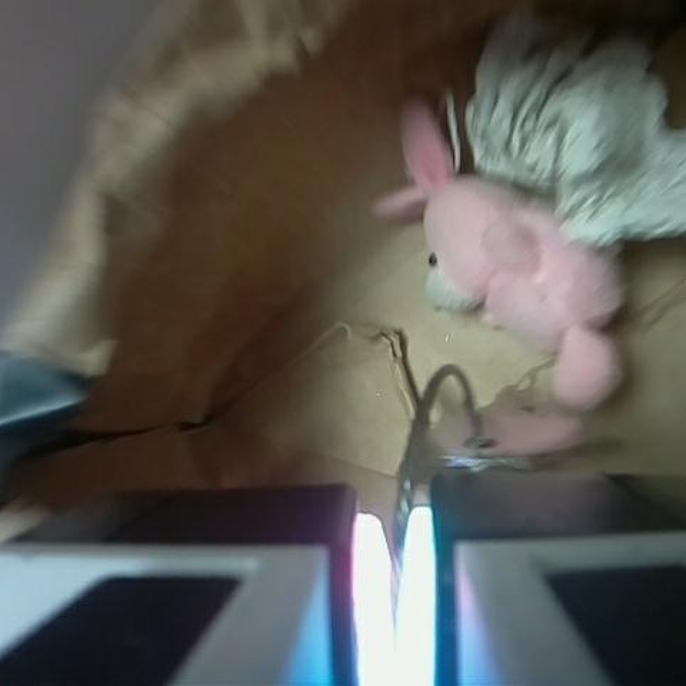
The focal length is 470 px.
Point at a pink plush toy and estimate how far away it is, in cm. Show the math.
Position in the image: (502, 256)
Opposite edges: (459, 310), (544, 204)
Apparent size = √((544 - 459)² + (310 - 204)²) = 136 px
Physical size ≈ 4.0 cm
Depth = focal length · physical size / apparent size = 470 · 4.0 / 136 = 13.8 cm
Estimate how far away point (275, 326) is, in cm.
19.6
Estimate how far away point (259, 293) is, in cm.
18.4
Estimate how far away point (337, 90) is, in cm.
13.1
